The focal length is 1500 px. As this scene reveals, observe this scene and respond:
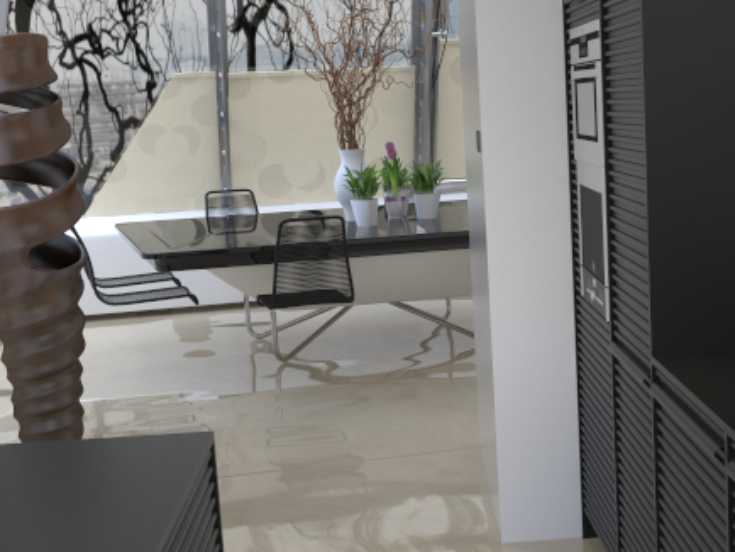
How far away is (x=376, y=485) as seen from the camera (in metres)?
5.84

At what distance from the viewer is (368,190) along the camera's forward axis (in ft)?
29.4

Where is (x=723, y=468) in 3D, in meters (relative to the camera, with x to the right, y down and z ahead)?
(0.67, 0.36, 2.75)

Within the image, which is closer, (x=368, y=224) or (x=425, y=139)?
(x=368, y=224)

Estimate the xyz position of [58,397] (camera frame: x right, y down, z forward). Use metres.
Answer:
(-1.37, 0.55, 6.84)

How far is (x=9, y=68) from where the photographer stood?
21.8 ft

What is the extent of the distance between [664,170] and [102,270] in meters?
8.15

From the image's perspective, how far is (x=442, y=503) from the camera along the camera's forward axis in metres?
5.50

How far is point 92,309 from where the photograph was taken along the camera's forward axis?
439 inches

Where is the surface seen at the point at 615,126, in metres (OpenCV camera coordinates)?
(0.64, -0.38, 3.84)

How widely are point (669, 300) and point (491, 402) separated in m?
1.71

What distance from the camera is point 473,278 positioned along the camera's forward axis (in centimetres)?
614

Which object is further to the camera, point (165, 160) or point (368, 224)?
point (165, 160)

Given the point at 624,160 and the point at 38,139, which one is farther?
the point at 38,139

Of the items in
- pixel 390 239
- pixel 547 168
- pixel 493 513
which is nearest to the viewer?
pixel 547 168

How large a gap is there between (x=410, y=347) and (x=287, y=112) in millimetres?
3135

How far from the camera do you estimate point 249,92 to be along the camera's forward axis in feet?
37.7

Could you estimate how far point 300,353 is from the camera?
9174 millimetres

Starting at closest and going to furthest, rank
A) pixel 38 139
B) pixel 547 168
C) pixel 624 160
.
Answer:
pixel 624 160 → pixel 547 168 → pixel 38 139

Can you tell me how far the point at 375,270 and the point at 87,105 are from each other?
3.69m

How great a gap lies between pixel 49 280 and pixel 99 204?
493 centimetres

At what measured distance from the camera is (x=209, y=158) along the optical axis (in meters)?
11.6

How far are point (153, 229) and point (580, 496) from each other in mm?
5124
